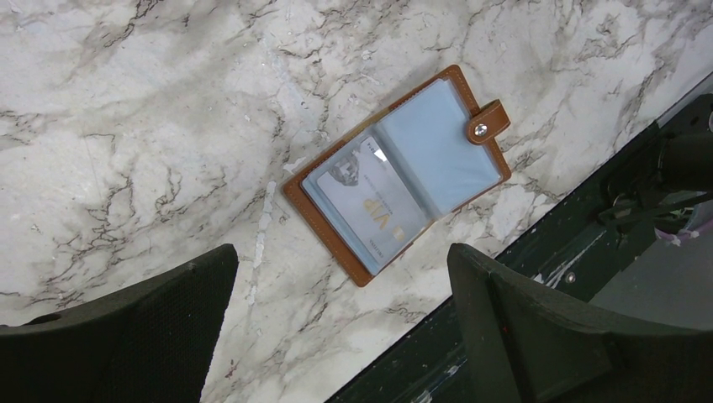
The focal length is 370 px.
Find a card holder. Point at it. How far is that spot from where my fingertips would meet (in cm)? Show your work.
Where the fingertips would meet: at (342, 251), depth ≈ 14.9 cm
Card holder: at (417, 161), depth ≈ 28.0 cm
Ahead = object depth − fingertip depth = 28.0 − 14.9 = 13.1 cm
Right of the fingertips ≈ 5.1 cm
Down from the fingertips ≈ -5.3 cm
Distance = √(ahead² + right² + down²) = √(13.1² + 5.1² + (-5.3)²) = 15.0 cm
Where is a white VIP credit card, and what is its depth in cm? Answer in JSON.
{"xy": [362, 186], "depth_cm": 27.0}
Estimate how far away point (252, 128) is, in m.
0.247
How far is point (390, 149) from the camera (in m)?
0.274
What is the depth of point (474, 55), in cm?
30.4
